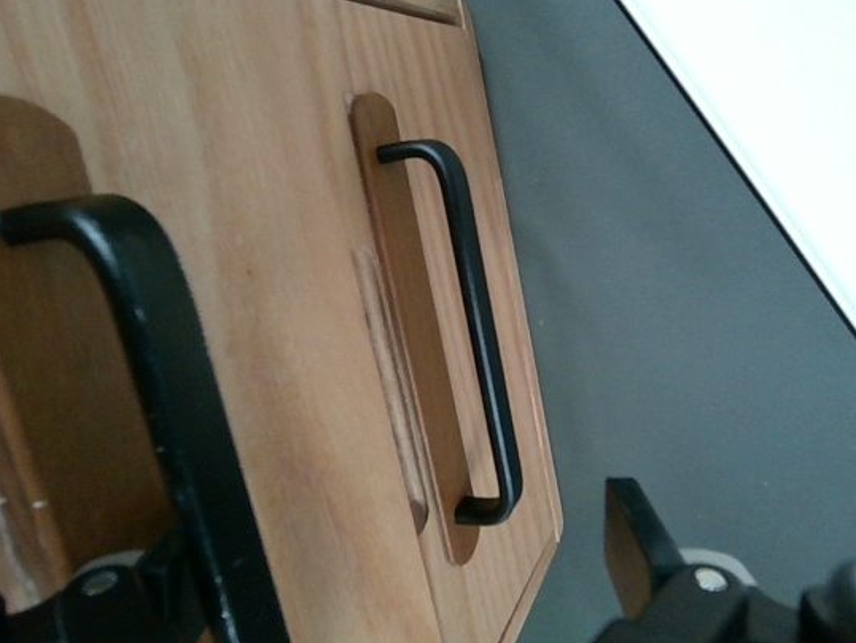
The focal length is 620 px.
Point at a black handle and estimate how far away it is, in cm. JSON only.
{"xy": [118, 234], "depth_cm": 10.6}
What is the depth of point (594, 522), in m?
0.403
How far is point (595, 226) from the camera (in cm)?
35.1
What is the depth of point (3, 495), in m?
0.113
